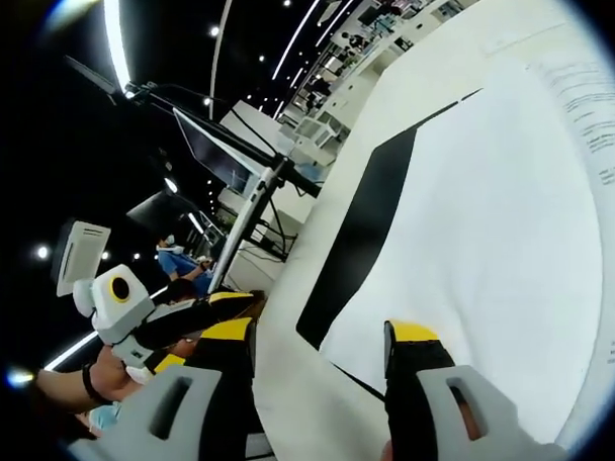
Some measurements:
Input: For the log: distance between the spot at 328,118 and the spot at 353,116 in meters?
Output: approximately 0.544 metres
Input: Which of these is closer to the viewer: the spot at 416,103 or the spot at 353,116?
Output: the spot at 416,103
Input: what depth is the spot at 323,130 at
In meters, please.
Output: approximately 2.868 metres
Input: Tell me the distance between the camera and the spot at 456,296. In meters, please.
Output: approximately 0.100 metres
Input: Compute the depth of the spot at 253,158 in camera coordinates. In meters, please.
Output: approximately 0.530 metres
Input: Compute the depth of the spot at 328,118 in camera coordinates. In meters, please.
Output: approximately 2.792 metres
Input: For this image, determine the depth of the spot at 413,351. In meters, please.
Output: approximately 0.071 metres
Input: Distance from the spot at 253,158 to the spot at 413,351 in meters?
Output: approximately 0.551 metres
